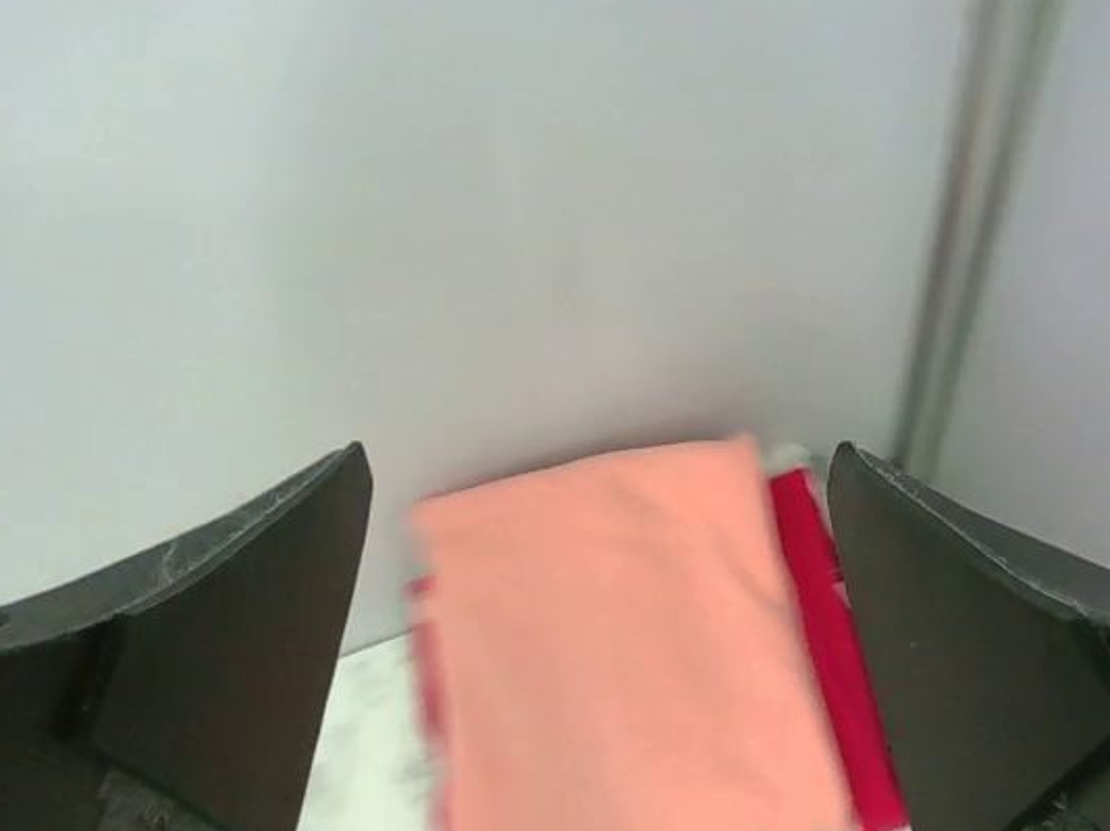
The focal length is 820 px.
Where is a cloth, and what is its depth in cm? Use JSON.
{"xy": [632, 711], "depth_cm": 45.2}
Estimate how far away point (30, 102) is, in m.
0.28
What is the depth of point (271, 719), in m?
0.11
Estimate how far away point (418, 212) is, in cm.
35.6
